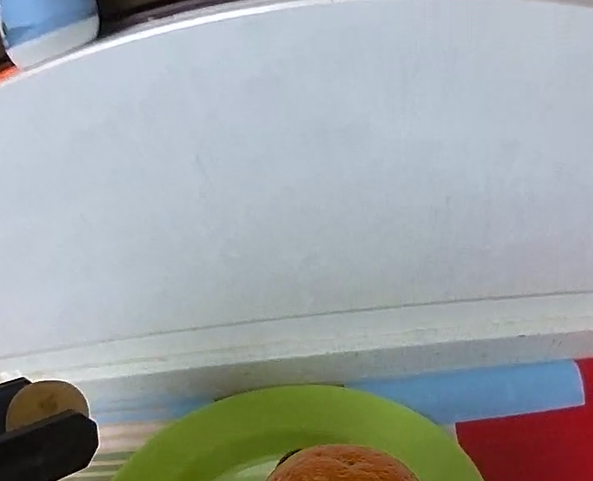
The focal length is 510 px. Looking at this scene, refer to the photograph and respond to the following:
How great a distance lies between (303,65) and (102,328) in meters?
0.21

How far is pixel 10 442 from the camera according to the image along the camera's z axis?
11.1cm

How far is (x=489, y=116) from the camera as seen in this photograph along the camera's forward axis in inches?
9.97

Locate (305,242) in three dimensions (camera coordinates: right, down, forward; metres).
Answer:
(0.005, 0.001, 0.291)

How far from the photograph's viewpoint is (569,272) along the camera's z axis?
0.29 m

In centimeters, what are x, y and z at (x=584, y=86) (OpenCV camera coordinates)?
(15.1, -9.5, 24.0)

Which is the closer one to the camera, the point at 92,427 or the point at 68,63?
the point at 92,427

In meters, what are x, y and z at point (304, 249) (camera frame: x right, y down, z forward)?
(0.004, 0.005, 0.294)

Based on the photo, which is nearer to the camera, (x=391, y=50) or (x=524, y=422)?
(x=391, y=50)

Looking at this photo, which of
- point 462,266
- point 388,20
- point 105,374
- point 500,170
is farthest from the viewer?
point 105,374

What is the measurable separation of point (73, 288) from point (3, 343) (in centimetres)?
8.7

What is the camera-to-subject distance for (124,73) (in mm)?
250

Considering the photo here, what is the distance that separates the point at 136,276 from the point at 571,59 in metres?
0.28

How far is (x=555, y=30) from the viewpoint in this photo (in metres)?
0.23

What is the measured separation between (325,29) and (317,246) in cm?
12.2

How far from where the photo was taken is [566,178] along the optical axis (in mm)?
264

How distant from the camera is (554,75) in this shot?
23.9 centimetres

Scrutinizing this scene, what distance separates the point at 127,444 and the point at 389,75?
274 millimetres

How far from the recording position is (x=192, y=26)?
0.786 feet

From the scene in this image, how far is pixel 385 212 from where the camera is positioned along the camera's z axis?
28.2 cm

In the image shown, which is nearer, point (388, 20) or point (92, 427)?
point (92, 427)

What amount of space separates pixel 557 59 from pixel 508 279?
139 mm

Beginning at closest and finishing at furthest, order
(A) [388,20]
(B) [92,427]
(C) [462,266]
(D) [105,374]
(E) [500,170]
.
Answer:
(B) [92,427] < (A) [388,20] < (E) [500,170] < (C) [462,266] < (D) [105,374]
